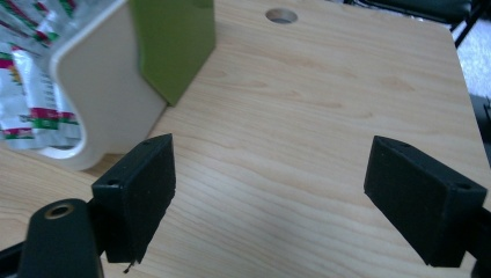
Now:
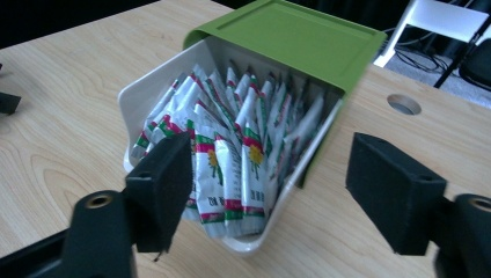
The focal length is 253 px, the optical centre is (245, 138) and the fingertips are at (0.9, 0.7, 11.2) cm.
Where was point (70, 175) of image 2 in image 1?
out of view
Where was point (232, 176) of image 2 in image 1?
[41, 86]
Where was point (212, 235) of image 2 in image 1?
[20, 148]
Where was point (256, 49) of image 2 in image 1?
out of view
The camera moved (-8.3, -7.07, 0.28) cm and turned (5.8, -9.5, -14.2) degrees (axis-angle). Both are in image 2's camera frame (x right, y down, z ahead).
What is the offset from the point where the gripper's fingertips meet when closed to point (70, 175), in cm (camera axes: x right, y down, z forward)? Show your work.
In image 1: out of view, so can't triangulate
Depth by eye ~ 25.5 cm
Right of the camera ~ -17.9 cm
Down from the camera ~ 3.8 cm
Offset = (right, down, depth) - fingertips = (-17.9, 3.8, 25.5) - (0.9, 0.7, 11.2) = (-18.8, 3.1, 14.3) cm
Between the fingers? no
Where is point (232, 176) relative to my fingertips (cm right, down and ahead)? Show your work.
In image 1: (41, 86)
Lens distortion: small
With the camera's turn undone = (41, 86) rotated by (-5.8, 9.5, 14.2) degrees = (119, 78)
Parallax in x = 119 - 232 = -113 px
Pixels from centre = 119 - 245 = -126 px
Depth = (focal length * move right - pixels from centre * move ahead) / parallax = (253 * (-8.3) - (-126) * 0.28) / (-113) = (-2099.9 - (-35.28)) / (-113) = -2064.62 / (-113) = 18.3 cm
Right of the camera = (x - centre x) * depth / focal length = (232 - 245) * 18.3 / 253 = -0.9 cm
Down from the camera = (y - centre y) * depth / focal length = (176 - 138) * 18.3 / 253 = 2.7 cm
Offset = (right, down, depth) - fingertips = (-0.9, 2.7, 18.3) - (0.9, 0.7, 11.2) = (-1.8, 2.0, 7.1) cm
Between the fingers? no
